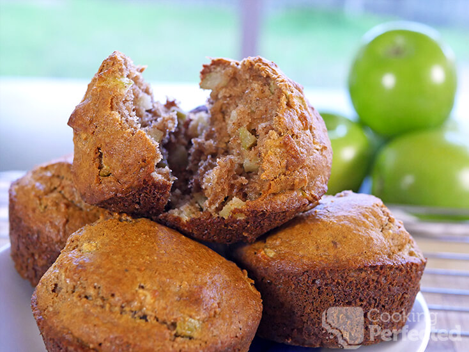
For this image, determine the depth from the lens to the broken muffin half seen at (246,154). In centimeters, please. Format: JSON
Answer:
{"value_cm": 27.4}
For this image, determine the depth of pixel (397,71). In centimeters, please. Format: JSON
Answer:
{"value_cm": 43.1}
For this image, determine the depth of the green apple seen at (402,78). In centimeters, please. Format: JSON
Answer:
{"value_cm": 43.0}
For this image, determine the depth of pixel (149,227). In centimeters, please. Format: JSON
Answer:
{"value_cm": 26.7}
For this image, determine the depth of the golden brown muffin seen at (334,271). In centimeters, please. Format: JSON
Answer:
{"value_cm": 27.1}
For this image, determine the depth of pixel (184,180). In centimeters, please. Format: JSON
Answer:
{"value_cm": 28.9}
